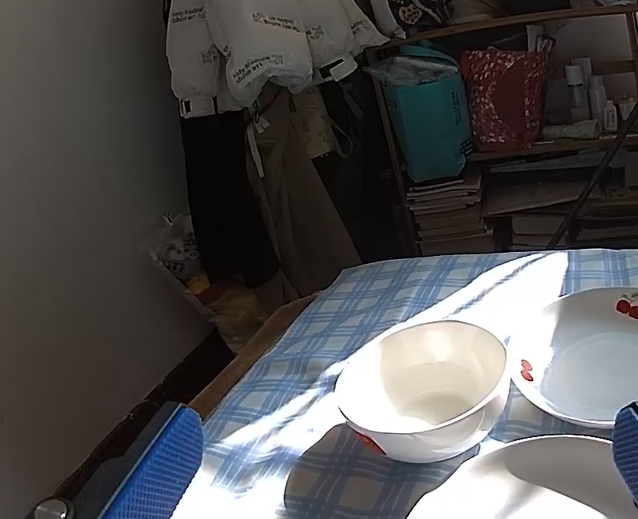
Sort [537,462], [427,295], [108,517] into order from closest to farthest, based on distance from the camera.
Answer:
[108,517] < [537,462] < [427,295]

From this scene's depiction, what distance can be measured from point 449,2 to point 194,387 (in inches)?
48.03

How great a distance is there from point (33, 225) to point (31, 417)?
17.40 inches

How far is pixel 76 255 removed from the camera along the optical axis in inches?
43.55

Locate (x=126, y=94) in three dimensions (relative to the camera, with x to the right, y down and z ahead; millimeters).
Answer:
(-543, -445, 1211)

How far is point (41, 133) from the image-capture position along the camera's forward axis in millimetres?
1030

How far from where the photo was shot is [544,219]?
1.122 metres

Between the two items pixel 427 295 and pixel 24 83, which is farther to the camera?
pixel 24 83

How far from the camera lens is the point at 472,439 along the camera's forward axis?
1.049 ft

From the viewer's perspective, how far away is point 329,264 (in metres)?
1.279

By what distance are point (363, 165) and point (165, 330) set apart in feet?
2.341

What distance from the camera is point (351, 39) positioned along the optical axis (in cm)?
102.9

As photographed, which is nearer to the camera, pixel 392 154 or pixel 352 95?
pixel 392 154

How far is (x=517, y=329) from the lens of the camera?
0.426 m

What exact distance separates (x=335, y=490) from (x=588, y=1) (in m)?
1.163

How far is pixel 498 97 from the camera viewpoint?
3.427ft

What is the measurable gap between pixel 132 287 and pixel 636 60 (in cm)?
146.7

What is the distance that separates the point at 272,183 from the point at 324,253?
8.97 inches

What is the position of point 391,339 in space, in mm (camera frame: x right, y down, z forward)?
(62, 70, 420)

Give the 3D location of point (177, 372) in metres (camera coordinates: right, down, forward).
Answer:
(-0.409, 0.313, 1.320)

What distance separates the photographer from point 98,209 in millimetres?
1162

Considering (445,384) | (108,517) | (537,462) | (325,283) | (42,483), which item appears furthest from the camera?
(325,283)

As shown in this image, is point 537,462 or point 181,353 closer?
point 537,462
